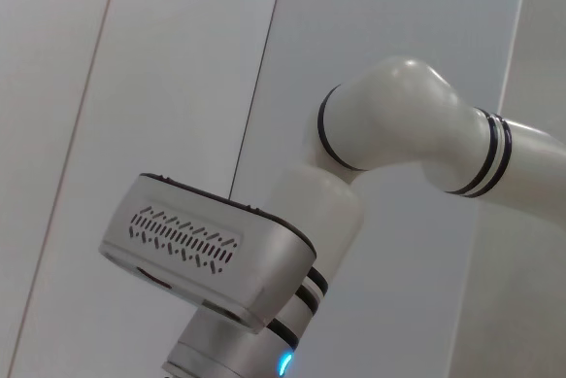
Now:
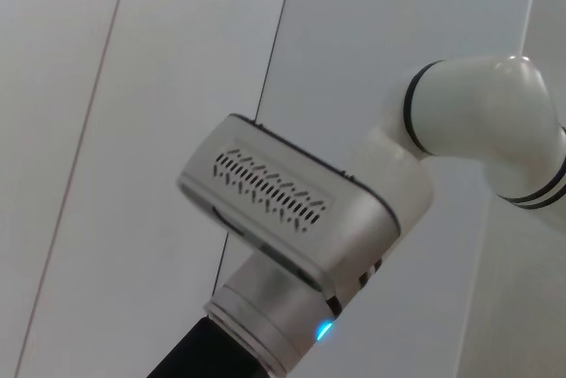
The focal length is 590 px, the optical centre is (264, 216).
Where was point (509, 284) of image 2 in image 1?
[502, 281]
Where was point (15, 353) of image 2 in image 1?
[7, 354]
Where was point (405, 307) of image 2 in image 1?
[397, 305]
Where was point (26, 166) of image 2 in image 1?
[17, 168]
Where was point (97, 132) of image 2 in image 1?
[88, 133]
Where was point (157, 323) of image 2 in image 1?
[151, 323]
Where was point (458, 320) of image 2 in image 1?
[450, 317]
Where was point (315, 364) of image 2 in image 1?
[308, 363]
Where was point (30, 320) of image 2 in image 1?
[23, 321]
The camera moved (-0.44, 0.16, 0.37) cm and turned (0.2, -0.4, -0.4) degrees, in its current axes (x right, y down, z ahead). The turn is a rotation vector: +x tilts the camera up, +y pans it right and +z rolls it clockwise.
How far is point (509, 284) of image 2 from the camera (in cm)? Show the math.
In image 1: (502, 281)
Lens distortion: small
With the camera's turn undone = (502, 281) rotated by (-0.2, 0.4, 0.4) degrees = (506, 285)
Disparity in x = 506 - 509 = -3 px, too small to triangulate
Depth ~ 162.9 cm
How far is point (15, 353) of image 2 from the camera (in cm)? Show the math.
In image 1: (7, 354)
Lens distortion: small
With the camera's turn undone = (7, 354) rotated by (-0.2, 0.4, 0.4) degrees = (11, 354)
Disparity in x = 11 - 15 = -4 px, too small to triangulate
Depth ~ 58.7 cm
